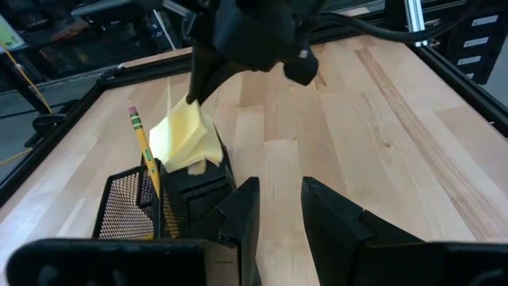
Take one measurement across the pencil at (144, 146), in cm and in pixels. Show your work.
Physical span ≈ 7.8 cm
Endpoints: (131, 107), (159, 189)
Span in the image = √((159 − 131)² + (189 − 107)²) = 87 px
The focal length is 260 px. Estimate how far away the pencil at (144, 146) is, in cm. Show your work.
Distance = focal length × physical span / span in the image = 260 × 7.8 / 87 = 23.3 cm
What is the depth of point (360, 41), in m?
0.564
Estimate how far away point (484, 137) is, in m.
0.304
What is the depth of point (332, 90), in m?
0.448
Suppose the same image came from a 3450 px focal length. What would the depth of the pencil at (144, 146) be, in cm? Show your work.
Distance = focal length × physical span / span in the image = 3450 × 7.8 / 87 = 309.3 cm
